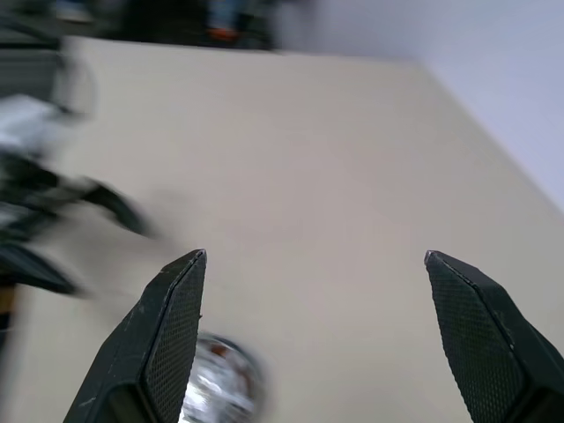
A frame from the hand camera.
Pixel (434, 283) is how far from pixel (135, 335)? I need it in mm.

81mm

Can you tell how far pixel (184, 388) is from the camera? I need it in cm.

8.3cm

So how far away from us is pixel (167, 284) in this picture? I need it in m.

0.081m

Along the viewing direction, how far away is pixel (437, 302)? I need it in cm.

9.9cm

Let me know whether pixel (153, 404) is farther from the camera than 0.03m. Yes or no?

yes

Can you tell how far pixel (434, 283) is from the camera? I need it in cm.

10.1cm

